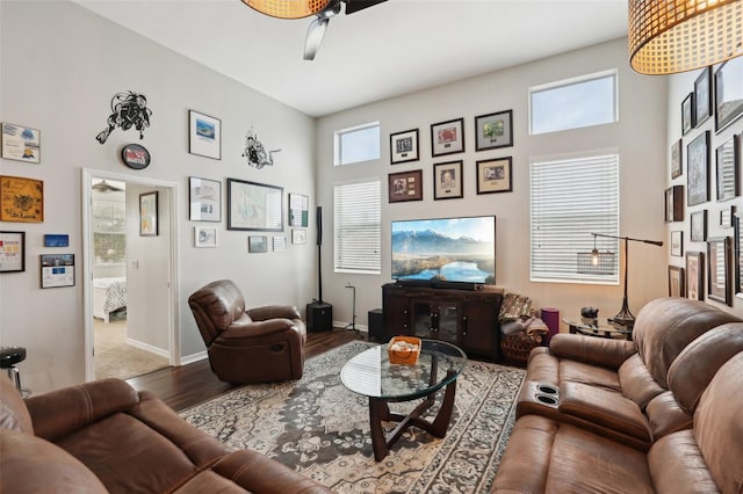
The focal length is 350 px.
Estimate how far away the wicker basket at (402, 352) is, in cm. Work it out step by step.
Edges: (387, 349), (421, 349)
Real size ≈ 24.9 cm
Apparent size = 421 - 387 = 34 px
Distance from the camera = focal length * real size / apparent size = 350 * 24.9 / 34 = 256.3 cm
